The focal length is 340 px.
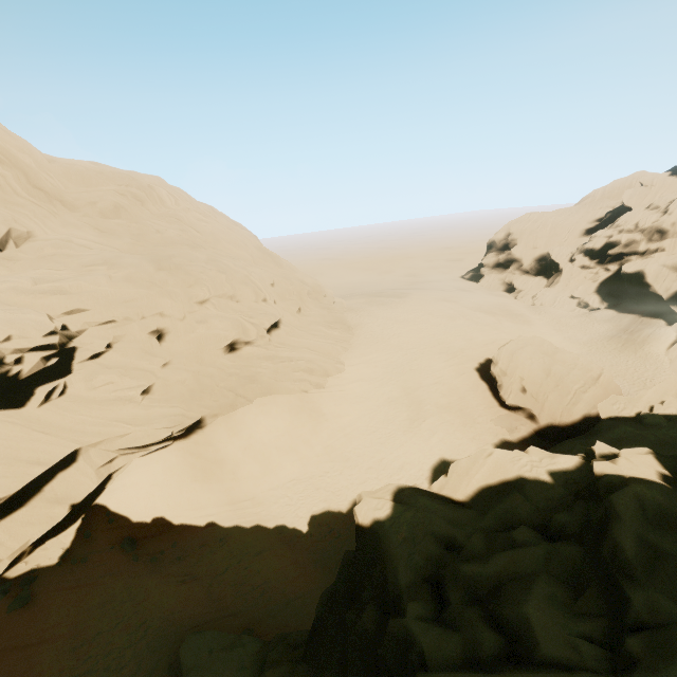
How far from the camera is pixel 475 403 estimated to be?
2948 centimetres

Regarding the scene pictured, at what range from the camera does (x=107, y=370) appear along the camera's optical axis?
19.7 m

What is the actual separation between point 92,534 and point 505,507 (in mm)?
18716

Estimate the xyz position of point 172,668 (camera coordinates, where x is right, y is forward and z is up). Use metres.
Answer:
(-5.92, 12.11, -11.79)

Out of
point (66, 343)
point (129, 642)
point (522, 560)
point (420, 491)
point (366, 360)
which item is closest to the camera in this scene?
point (522, 560)

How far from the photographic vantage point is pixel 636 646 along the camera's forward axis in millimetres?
4512

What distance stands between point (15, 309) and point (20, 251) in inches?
243

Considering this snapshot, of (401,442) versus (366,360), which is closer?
(401,442)

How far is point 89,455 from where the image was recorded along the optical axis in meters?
17.2

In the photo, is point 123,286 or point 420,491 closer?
point 420,491

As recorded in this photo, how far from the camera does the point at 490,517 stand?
8.05 meters

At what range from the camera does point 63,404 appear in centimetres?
1769

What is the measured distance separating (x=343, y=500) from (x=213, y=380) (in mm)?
11994

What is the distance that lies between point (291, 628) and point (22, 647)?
9.61m

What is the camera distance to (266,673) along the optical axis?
9914mm

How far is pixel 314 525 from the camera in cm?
1984

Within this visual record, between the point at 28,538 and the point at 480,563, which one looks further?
the point at 28,538

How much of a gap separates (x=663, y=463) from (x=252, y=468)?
20.6 m

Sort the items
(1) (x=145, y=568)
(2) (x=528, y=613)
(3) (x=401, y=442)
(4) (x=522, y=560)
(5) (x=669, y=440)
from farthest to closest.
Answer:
(3) (x=401, y=442) → (1) (x=145, y=568) → (5) (x=669, y=440) → (4) (x=522, y=560) → (2) (x=528, y=613)

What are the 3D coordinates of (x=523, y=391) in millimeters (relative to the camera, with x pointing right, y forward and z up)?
(15405, 28250, -4458)

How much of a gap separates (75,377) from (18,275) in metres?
6.76

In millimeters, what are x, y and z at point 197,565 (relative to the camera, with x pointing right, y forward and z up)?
(-6884, 16500, -11060)

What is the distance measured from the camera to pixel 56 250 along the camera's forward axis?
70.4ft
